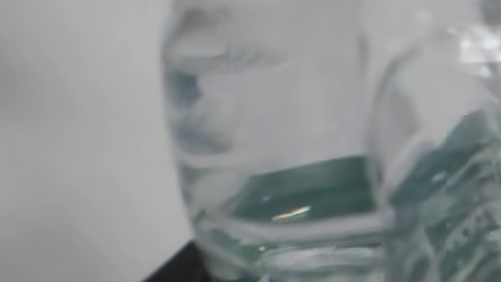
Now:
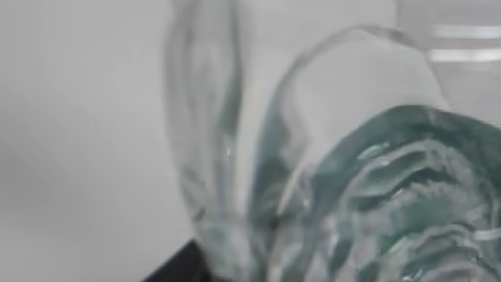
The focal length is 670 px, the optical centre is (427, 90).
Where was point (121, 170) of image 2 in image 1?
[66, 94]
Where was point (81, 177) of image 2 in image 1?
[25, 90]
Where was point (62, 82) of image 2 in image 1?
out of view
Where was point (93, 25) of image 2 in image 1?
out of view
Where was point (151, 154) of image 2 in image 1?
[100, 86]
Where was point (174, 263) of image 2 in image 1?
on the gripper
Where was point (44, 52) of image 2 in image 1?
out of view
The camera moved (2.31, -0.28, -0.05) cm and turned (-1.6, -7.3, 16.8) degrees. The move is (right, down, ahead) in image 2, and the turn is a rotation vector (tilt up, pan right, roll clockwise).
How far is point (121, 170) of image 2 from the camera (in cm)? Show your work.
Same point in image 1: (66, 94)
Lens distortion: small
Corrected for the turn = (66, 94) rotated by (1.6, 7.3, -16.8) degrees = (182, 162)
Shift in x = 182 - 121 = 61 px
Pixels from centre = 182 - 427 = -245 px
Depth = (focal length × move right - pixels from centre × move ahead) / shift = (670 × 2.31 - (-245) × (-0.05)) / 61 = (1547.7 - 12.25) / 61 = 1535.45 / 61 = 25.2 cm
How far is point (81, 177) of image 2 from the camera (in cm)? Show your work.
Same point in image 1: (25, 90)
Lens distortion: small
Corrected for the turn = (25, 90) rotated by (1.6, 7.3, -16.8) degrees = (146, 169)
Shift in x = 146 - 81 = 65 px
Pixels from centre = 146 - 427 = -281 px
Depth = (focal length × move right - pixels from centre × move ahead) / shift = (670 × 2.31 - (-281) × (-0.05)) / 65 = (1547.7 - 14.05) / 65 = 1533.65 / 65 = 23.6 cm
